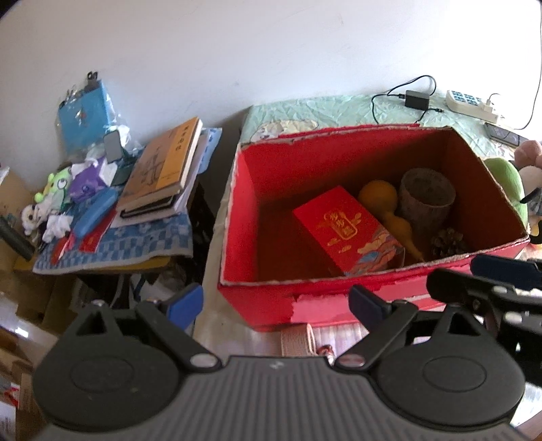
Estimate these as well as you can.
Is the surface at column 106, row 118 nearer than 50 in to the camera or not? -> yes
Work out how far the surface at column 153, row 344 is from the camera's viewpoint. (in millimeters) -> Close to 69 mm.
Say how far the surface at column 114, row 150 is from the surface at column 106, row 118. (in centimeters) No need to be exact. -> They're about 12 cm apart.
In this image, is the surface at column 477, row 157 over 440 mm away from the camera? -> no
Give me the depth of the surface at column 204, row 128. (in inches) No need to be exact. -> The depth is 24 in.
